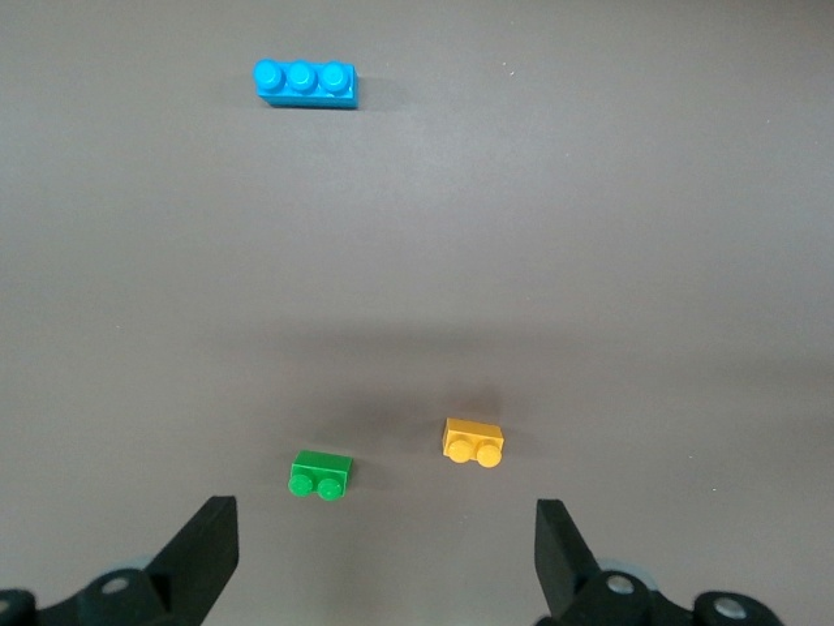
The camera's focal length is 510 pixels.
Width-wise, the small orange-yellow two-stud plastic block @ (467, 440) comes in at 4 centimeters.
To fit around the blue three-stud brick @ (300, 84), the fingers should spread 4 centimeters.
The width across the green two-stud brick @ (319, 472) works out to 7 centimeters.
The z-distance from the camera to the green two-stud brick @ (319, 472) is 56 centimeters.
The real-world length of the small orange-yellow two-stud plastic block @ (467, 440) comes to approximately 7 centimeters.
